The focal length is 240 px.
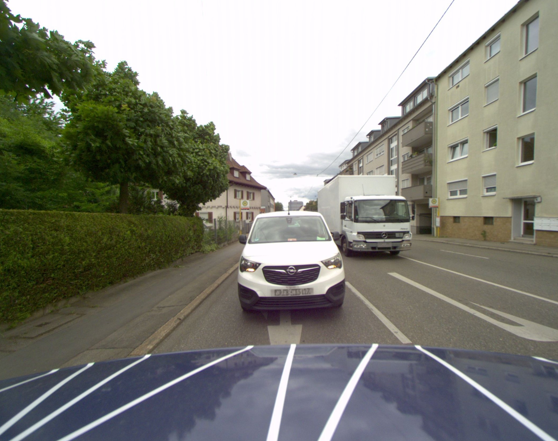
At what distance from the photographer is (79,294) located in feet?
15.1

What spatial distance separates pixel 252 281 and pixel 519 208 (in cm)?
1699

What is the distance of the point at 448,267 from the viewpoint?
7.69 meters

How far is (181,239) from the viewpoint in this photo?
8.72 m

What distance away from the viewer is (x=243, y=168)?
35.0m

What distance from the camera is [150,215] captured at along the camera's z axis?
36.0ft

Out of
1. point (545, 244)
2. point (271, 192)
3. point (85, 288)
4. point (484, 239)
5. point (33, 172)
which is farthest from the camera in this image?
point (271, 192)

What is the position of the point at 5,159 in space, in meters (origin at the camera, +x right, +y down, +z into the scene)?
(-9.24, -2.06, 8.90)

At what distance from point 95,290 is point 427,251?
525 inches

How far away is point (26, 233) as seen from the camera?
377 cm

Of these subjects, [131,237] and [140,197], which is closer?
[131,237]

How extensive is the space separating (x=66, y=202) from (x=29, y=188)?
115 inches

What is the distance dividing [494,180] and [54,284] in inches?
799

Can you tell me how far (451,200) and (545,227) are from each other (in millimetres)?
7260

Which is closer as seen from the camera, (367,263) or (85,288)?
(85,288)

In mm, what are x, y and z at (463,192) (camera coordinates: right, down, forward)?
(13986, -2074, 17484)

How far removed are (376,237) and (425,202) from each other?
16.1 metres

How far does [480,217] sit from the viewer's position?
15.3 m

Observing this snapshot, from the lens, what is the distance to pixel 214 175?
9905 mm

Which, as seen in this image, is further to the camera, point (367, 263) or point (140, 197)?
point (140, 197)

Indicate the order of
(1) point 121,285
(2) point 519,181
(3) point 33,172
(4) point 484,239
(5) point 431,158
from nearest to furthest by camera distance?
(1) point 121,285 → (3) point 33,172 → (2) point 519,181 → (4) point 484,239 → (5) point 431,158

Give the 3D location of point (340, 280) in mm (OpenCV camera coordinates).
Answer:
(960, 919, 3668)

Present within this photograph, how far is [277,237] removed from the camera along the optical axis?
587cm
